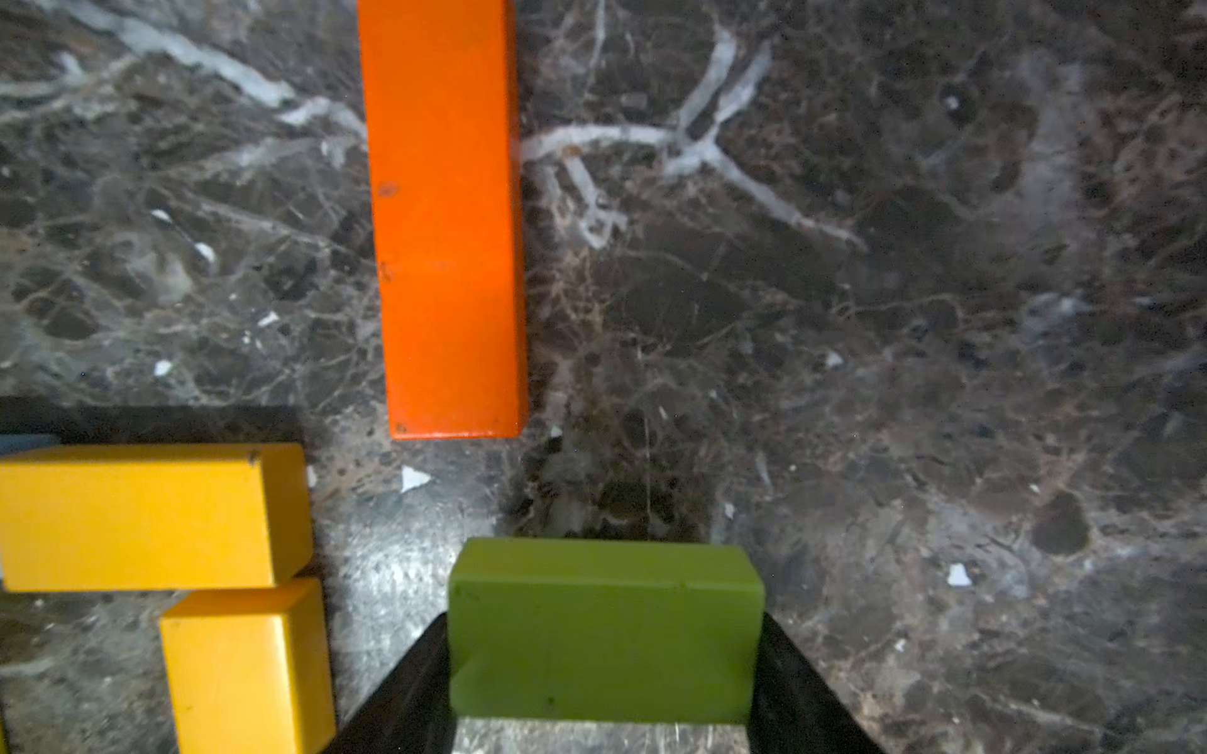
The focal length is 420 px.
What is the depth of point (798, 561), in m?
0.115
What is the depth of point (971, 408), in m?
0.111
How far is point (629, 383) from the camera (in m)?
0.108
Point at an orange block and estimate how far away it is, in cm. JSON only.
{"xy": [450, 215], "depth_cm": 8.9}
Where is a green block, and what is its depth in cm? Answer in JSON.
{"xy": [604, 627], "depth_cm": 8.2}
